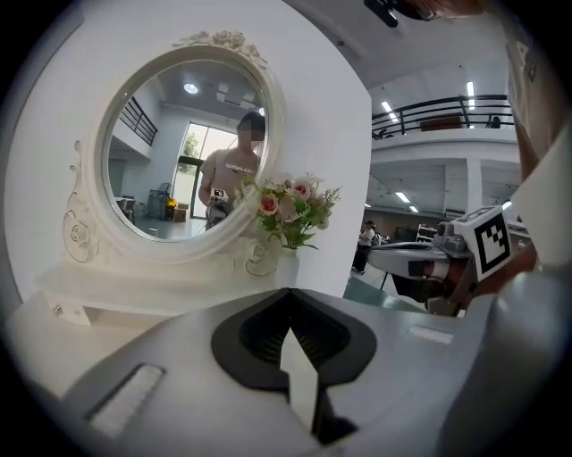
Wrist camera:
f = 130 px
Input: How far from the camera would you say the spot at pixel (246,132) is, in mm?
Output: 327 millimeters
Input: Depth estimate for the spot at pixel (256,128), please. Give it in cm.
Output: 33 centimeters
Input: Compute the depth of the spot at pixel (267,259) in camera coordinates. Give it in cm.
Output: 39 centimeters
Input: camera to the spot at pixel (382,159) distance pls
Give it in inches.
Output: 87 inches
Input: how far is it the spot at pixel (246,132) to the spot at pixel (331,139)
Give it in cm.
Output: 36 centimeters
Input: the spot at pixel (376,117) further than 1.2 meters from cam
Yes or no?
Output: yes
